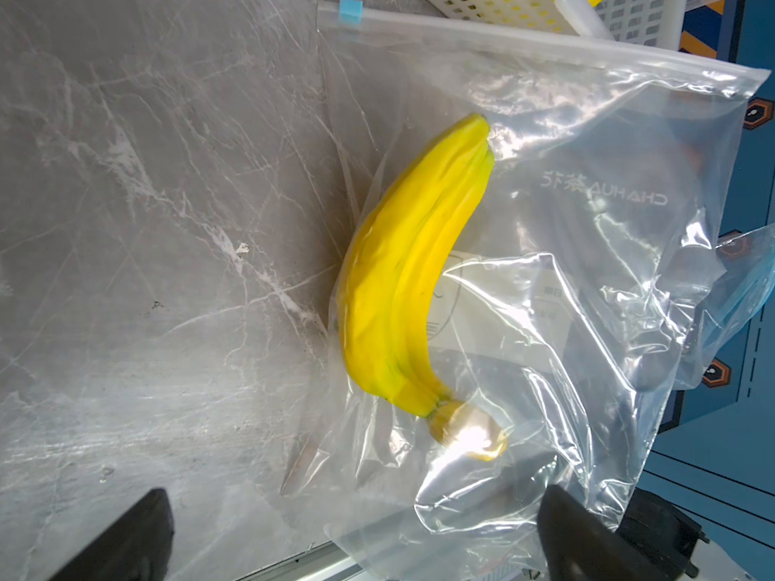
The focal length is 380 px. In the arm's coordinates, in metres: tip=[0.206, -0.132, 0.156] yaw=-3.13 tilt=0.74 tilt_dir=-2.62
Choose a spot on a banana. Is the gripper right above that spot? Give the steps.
Banana: at (405, 238)
Spot straight below the gripper: (193, 364)
Gap right in the picture ≈ 0.093 m
Gap up in the picture ≈ 0.064 m
Picture right, in the arm's axes = (cos(yaw), sin(yaw)) = (cos(-3.13), sin(-3.13)) = (-1.000, -0.012)
Picture up, in the arm's axes = (-sin(yaw), cos(yaw)) = (0.012, -1.000)
Move = gap right × picture right + gap up × picture up = 0.093 × (-1.000, -0.012) + 0.064 × (0.012, -1.000) = (-0.092, -0.065) m
Target = tip + move = (0.206, -0.132) + (-0.092, -0.065) = (0.114, -0.197) m
Distance to move = √((-0.092)² + (-0.065)²) = 0.113 m
Lined up (within 0.02 m)? 0.113 ≥ 0.02, so no
